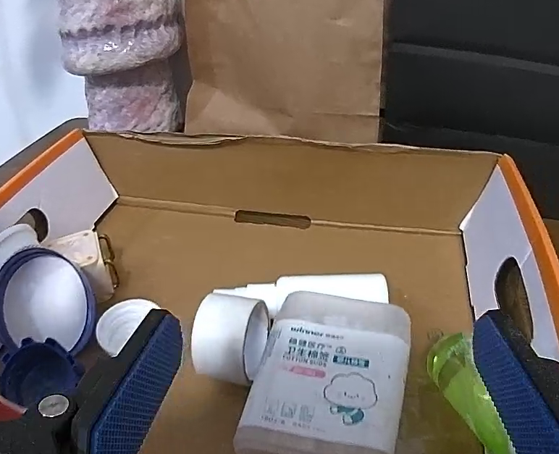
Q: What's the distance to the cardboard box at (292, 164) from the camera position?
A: Around 0.309 m.
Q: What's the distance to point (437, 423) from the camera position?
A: Around 0.192 m.
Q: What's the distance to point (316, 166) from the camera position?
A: Around 0.305 m.
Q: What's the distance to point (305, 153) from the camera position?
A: Around 0.301 m.
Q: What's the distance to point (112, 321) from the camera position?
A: Around 0.237 m.
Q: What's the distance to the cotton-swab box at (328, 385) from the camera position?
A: Around 0.170 m.
